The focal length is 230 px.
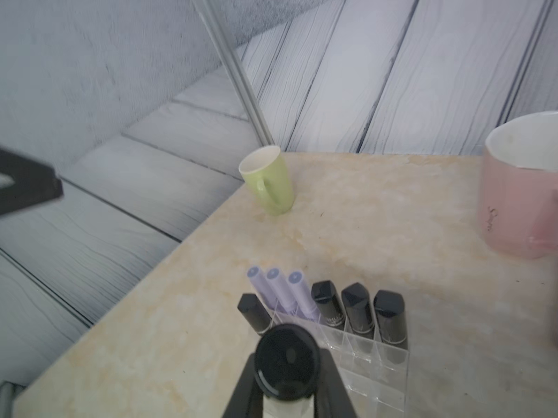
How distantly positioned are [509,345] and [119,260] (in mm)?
600

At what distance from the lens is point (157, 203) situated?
20.57 inches

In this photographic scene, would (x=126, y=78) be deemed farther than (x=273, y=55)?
No

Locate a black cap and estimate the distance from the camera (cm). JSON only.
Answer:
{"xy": [287, 352], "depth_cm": 7.6}

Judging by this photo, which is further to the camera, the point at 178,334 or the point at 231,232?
the point at 231,232

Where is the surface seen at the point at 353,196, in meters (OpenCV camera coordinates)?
(0.125, -0.017, 0.392)

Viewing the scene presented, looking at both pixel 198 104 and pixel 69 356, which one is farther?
pixel 198 104

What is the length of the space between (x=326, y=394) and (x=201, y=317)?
315 millimetres

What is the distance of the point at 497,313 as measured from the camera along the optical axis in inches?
7.99

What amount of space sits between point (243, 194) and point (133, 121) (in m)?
0.252

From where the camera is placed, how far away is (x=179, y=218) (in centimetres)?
55.6

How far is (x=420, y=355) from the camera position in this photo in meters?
0.204

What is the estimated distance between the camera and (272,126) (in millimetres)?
631

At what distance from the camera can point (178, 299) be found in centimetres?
38.3

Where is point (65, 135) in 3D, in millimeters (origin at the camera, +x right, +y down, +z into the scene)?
(-360, -115, 409)

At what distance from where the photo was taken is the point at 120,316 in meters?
0.412

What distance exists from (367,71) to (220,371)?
477mm

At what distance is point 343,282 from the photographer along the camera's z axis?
286 millimetres
